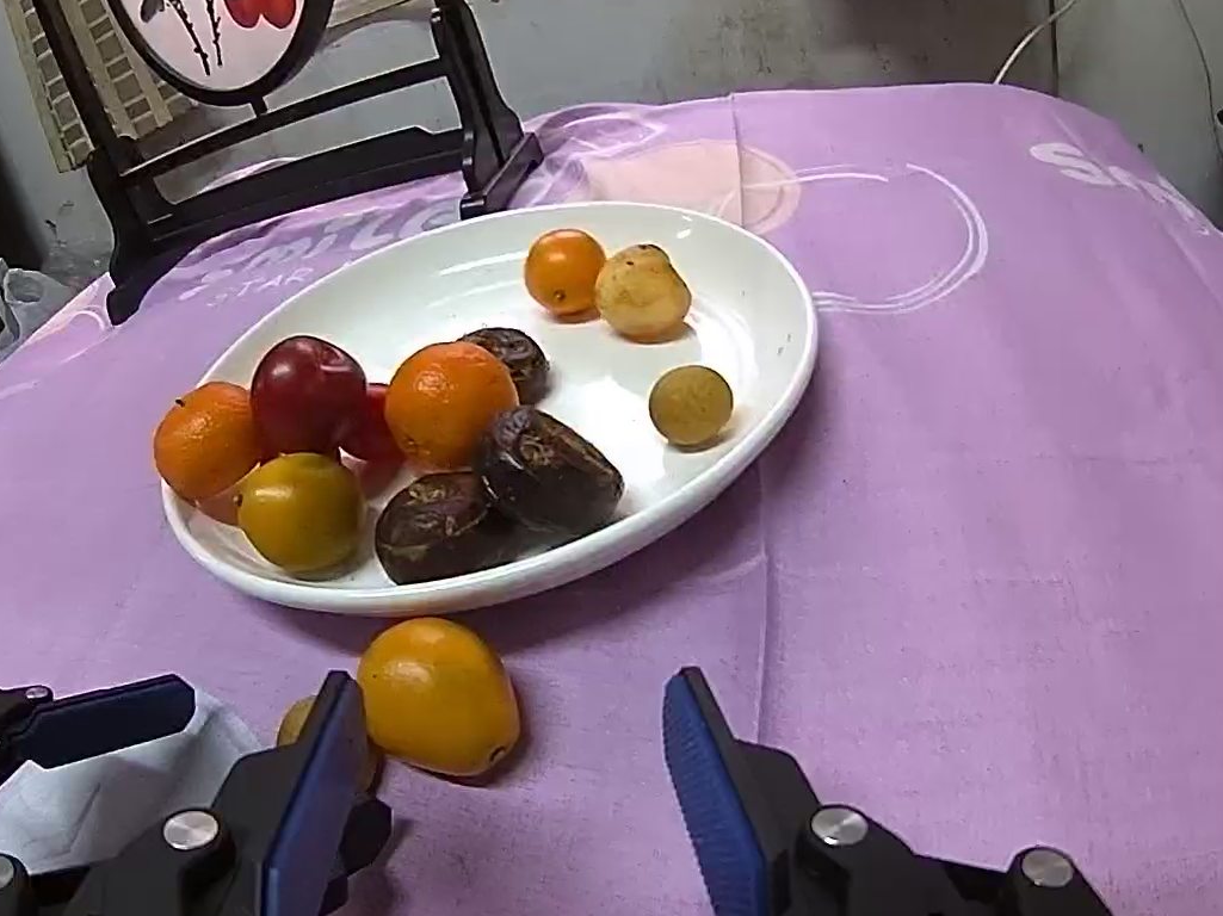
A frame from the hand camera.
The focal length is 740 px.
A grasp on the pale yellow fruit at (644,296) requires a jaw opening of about 34 millimetres.
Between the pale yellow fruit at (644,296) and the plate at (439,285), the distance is 127 millimetres.
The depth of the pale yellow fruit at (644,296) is 276 millimetres.
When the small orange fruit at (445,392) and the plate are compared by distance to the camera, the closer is the small orange fruit.
